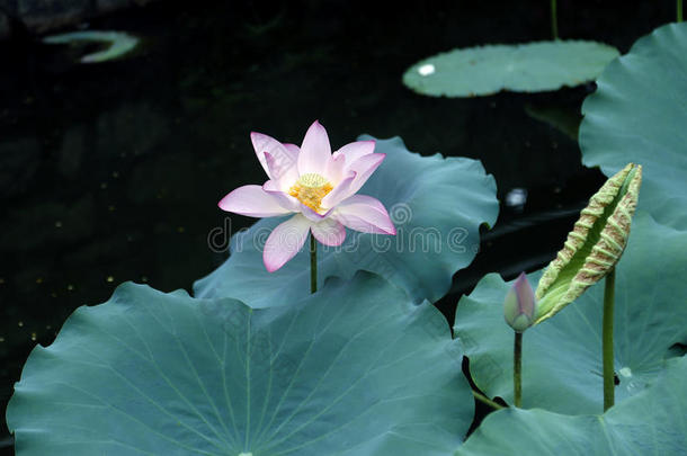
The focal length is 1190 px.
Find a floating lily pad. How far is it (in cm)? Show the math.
Position in the image: (401, 258)
Endpoints: (198, 296), (493, 195)
Size in the image = sqrt((493 - 198)^2 + (296 - 195)^2) = 312 px
Physical size ≈ 38.9 cm
Distance from the camera = focal length * physical size / size in the image = 1190 * 38.9 / 312 = 148.4 cm
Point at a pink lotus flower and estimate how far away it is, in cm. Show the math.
Position in the image: (311, 193)
Endpoints: (221, 206), (383, 159)
Size in the image = sqrt((383 - 221)^2 + (206 - 159)^2) = 169 px
Physical size ≈ 18.8 cm
Distance from the camera = focal length * physical size / size in the image = 1190 * 18.8 / 169 = 132.4 cm
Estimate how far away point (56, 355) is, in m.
1.300
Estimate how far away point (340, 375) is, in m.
1.278
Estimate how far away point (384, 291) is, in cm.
133.3
